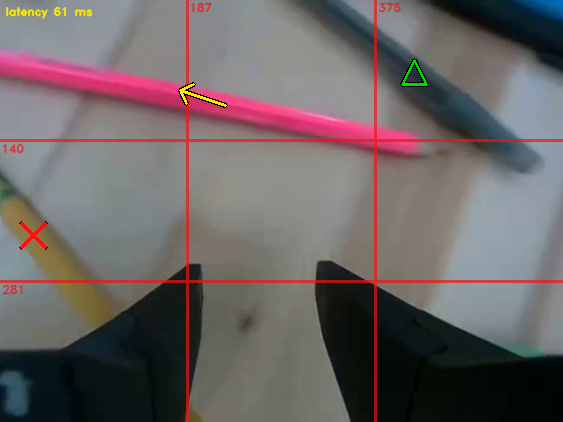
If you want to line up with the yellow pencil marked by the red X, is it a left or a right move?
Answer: left
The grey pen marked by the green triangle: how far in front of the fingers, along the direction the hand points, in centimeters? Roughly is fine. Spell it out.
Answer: five centimetres
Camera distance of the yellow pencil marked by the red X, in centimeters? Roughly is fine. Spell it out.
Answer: eleven centimetres
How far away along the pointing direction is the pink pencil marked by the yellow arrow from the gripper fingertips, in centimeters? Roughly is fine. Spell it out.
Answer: three centimetres
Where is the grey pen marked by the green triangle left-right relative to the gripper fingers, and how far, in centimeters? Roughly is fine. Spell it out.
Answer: six centimetres to the right
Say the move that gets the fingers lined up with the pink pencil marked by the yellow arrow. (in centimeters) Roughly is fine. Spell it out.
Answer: three centimetres to the left, then five centimetres up
